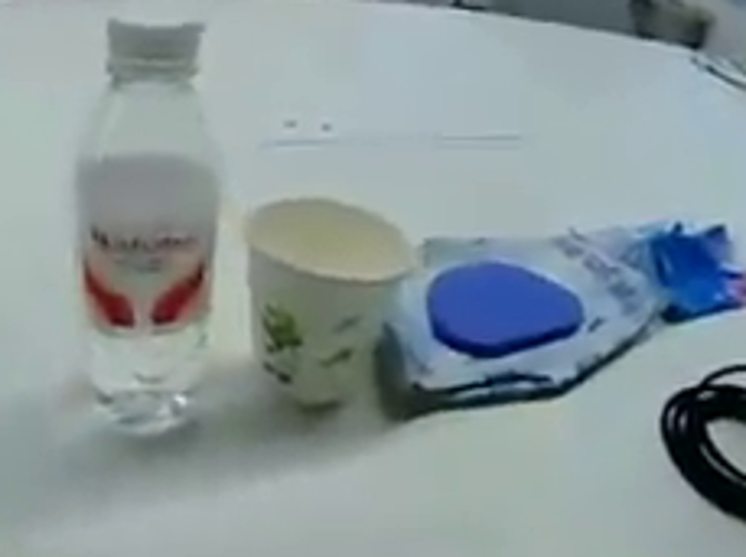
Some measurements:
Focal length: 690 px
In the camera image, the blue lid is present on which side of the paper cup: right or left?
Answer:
Right.
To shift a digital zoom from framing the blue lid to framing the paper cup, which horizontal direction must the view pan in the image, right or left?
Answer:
Left.
